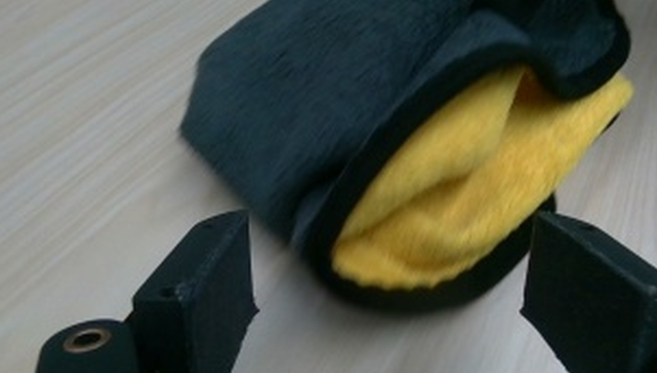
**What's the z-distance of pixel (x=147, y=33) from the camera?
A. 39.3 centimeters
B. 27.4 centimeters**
B.

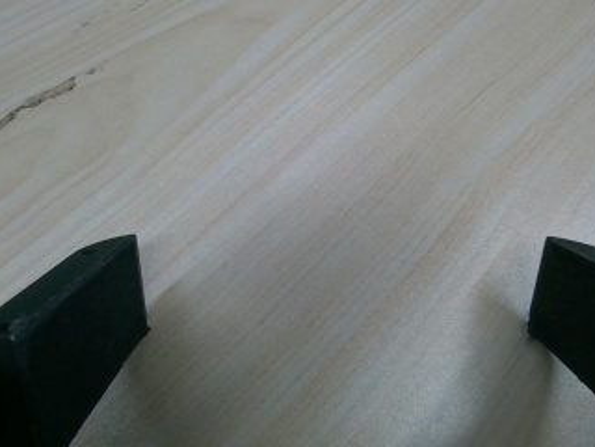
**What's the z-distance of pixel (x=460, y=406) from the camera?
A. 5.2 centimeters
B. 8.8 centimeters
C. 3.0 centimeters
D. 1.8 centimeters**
B.

